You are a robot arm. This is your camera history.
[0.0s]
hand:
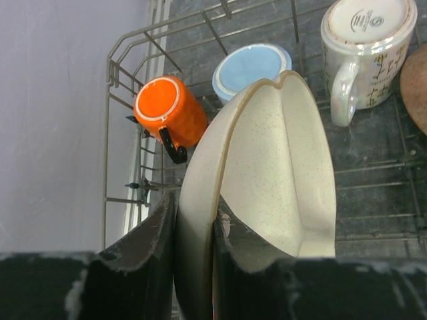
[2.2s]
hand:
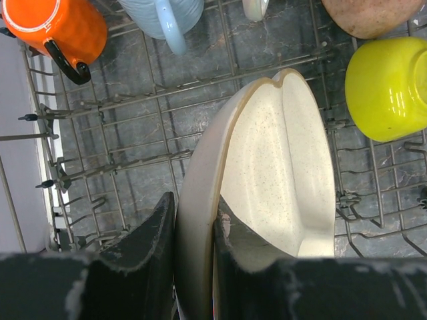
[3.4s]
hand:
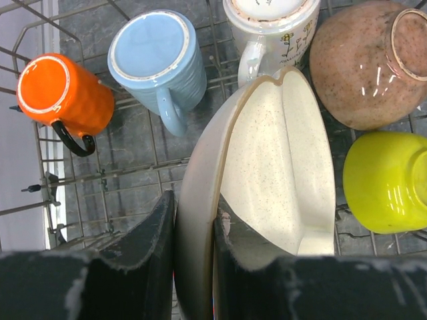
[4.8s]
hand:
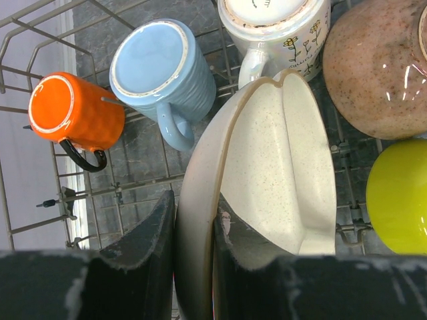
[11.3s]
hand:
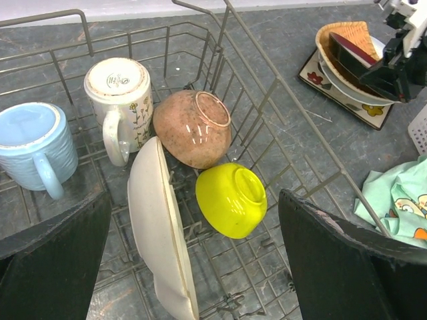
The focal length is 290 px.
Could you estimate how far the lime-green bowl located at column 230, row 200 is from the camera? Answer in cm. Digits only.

37.5

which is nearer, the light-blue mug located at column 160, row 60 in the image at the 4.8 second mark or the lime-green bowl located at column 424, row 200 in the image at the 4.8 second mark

lime-green bowl

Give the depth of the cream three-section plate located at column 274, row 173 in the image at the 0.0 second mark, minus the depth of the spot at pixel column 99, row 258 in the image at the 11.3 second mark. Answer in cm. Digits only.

4.6

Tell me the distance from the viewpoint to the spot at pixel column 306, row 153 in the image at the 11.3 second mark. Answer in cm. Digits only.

57.9

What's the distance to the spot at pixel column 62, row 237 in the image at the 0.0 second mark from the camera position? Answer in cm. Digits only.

43.9

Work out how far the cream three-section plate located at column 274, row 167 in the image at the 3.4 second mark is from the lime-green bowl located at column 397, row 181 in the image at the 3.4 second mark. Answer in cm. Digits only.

16.5

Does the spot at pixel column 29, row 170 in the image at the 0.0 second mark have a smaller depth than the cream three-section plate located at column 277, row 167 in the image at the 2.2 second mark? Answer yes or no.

no

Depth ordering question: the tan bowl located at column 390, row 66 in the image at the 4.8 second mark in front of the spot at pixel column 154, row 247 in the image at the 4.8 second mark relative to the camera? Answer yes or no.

no

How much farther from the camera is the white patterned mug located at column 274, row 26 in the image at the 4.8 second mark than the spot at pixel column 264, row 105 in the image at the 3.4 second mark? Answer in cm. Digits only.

5.5

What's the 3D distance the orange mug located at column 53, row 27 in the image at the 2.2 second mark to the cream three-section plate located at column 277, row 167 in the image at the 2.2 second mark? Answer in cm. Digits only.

28.0

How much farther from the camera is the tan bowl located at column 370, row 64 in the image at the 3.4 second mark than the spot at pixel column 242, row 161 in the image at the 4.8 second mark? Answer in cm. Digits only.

9.2

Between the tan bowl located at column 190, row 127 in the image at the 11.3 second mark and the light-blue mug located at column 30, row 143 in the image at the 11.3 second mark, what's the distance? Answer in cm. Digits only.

19.8

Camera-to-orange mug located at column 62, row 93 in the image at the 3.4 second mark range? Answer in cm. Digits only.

31.3

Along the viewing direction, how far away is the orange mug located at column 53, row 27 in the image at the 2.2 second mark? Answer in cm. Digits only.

29.4

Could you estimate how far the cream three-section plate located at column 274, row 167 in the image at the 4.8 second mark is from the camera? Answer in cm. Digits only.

17.4

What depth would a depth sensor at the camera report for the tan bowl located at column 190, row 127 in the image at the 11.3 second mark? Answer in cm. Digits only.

39.0

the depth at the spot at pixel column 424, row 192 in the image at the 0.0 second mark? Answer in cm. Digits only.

38.9

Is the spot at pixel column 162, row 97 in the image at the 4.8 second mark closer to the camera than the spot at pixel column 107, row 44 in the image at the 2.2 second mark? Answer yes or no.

yes

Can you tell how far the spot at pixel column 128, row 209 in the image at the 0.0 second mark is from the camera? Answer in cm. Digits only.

56.3

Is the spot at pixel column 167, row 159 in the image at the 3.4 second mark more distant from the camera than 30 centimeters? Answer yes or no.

yes

